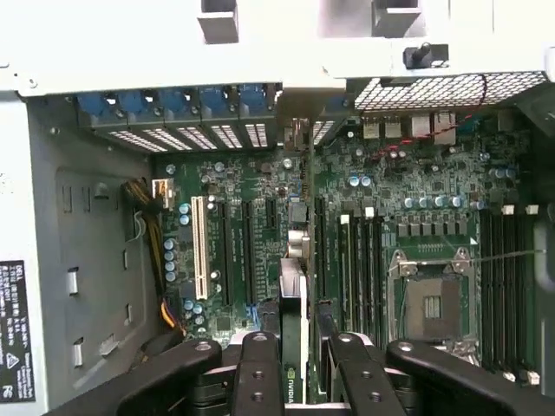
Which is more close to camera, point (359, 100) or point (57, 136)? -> point (57, 136)
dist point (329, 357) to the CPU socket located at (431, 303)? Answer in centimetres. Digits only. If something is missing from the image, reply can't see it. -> 22.7
